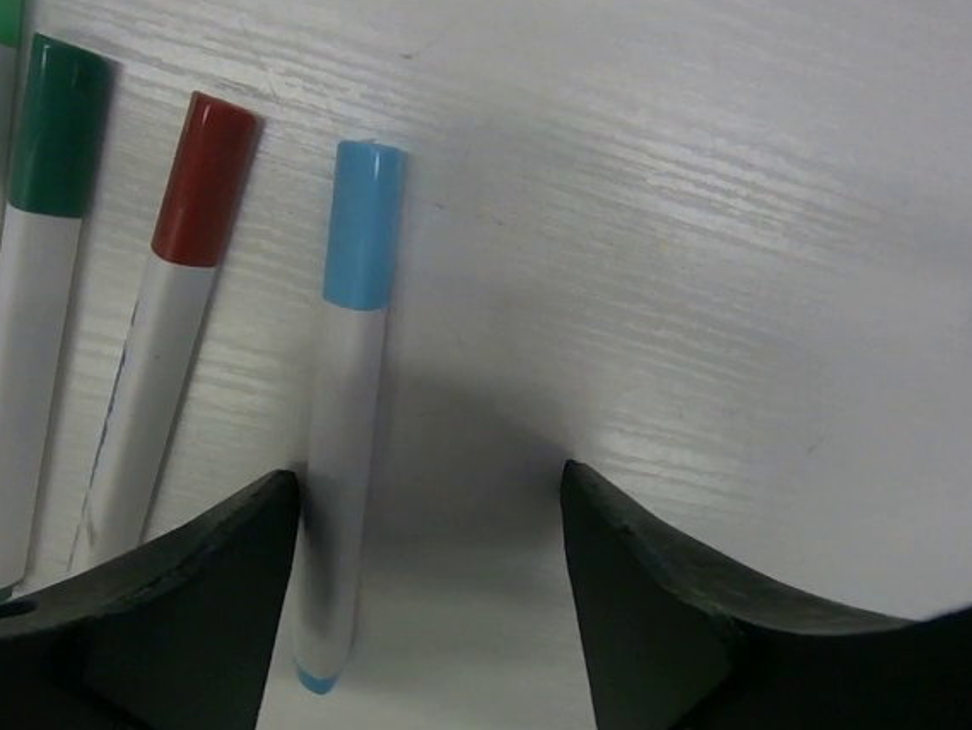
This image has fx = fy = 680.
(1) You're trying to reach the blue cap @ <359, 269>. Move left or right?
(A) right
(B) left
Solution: (B)
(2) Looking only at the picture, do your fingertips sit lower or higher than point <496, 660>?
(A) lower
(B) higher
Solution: (B)
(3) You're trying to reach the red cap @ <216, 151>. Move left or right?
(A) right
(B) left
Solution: (B)
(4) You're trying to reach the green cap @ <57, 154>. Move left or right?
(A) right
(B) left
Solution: (B)
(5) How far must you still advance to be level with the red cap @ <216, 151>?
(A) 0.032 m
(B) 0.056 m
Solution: (A)
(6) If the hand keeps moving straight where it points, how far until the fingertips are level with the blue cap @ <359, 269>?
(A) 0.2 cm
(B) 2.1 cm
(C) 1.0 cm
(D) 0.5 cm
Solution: (B)
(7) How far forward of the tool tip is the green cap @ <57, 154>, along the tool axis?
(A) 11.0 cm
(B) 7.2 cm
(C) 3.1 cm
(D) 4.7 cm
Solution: (C)
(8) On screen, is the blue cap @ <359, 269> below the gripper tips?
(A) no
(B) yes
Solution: (A)
